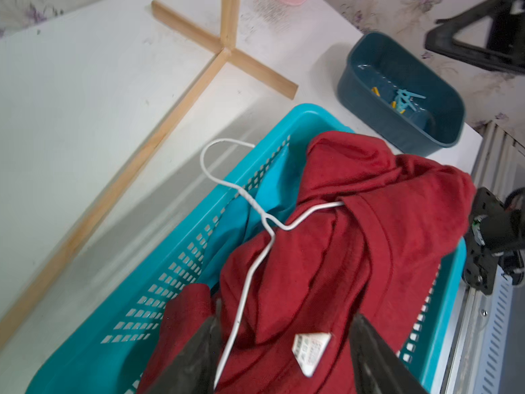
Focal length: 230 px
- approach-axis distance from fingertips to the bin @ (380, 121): 37.1 centimetres
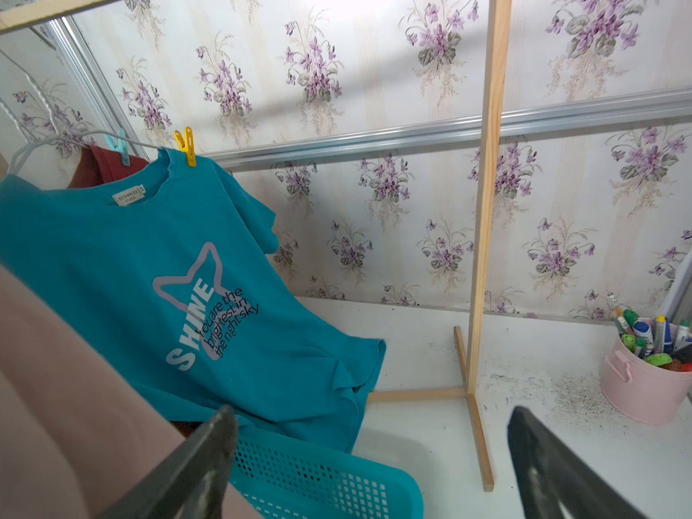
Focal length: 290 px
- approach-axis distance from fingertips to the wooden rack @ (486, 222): 25.4 centimetres
